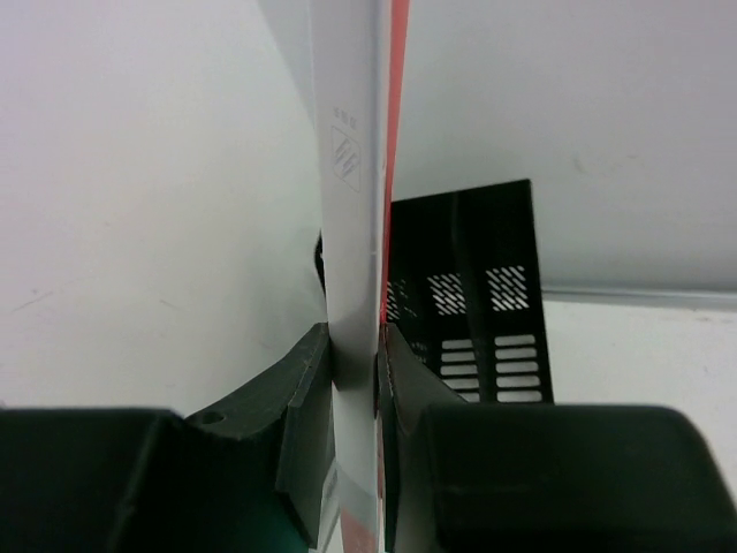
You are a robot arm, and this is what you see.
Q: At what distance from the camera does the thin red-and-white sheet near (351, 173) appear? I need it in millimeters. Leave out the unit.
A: 97
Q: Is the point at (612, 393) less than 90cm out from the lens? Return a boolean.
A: True
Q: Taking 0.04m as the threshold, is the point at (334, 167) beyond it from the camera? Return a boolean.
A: True
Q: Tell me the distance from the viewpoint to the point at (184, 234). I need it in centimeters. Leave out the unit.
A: 48.5
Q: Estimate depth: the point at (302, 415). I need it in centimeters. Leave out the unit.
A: 7.9
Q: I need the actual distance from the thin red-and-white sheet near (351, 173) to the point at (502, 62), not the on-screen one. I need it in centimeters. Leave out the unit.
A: 53.4
